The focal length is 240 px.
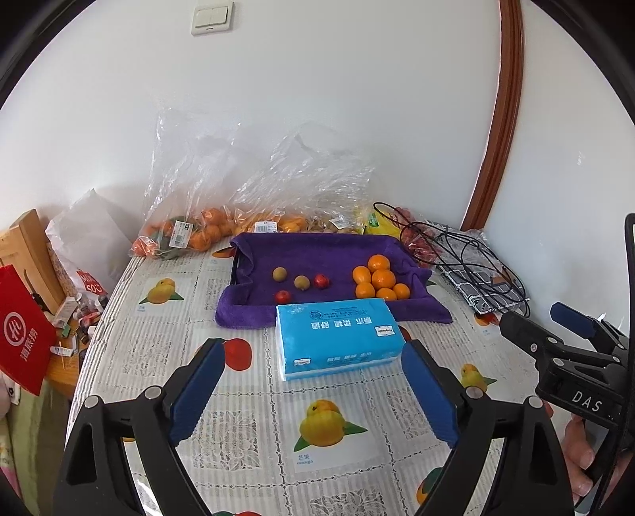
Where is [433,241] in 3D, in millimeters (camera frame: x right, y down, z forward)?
(286, -81, 533)

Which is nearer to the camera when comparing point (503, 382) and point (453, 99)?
point (503, 382)

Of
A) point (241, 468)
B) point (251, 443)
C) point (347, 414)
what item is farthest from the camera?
point (347, 414)

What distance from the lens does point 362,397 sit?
0.28m

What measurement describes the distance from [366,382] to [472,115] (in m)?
0.74

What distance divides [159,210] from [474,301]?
0.62 m

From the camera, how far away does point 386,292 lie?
39.7cm

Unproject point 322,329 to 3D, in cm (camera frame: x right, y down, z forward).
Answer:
(1.1, 6.4, 28.6)

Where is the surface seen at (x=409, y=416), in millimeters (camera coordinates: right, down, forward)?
(121, 179, 256)

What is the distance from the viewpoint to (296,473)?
19.5cm

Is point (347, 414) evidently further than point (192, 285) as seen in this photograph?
No

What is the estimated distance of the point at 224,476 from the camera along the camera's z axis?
0.589ft

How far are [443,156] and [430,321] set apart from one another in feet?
1.57

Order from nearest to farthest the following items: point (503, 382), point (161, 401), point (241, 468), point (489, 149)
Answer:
point (161, 401)
point (241, 468)
point (503, 382)
point (489, 149)

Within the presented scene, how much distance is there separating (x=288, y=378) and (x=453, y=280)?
399 mm

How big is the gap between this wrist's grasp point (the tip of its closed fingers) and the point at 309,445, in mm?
177

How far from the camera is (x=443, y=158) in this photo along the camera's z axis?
22.34 inches

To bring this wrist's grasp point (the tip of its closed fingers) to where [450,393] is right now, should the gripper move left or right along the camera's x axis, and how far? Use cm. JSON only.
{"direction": "right", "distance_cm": 4.9}

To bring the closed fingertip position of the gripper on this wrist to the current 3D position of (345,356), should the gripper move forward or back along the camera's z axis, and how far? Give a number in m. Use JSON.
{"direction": "forward", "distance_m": 0.142}

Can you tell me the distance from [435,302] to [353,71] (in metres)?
0.52

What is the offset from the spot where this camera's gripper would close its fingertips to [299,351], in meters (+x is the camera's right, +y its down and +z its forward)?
(-0.016, 0.049, 0.132)

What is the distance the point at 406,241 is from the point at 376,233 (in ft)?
0.25

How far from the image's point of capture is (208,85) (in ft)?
1.20

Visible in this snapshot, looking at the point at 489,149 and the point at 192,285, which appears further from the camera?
the point at 489,149

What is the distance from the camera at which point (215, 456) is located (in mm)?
196

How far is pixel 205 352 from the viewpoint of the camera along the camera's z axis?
0.315 feet

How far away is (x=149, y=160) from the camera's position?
0.43 metres
